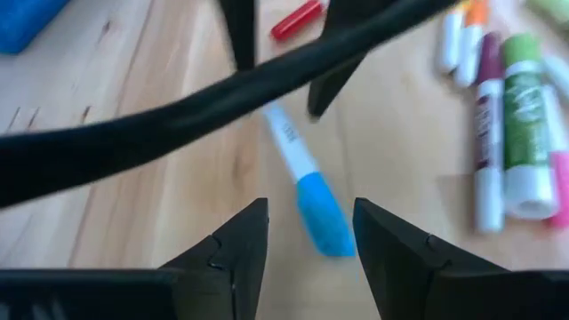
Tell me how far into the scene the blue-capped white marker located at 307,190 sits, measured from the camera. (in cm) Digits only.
12.5
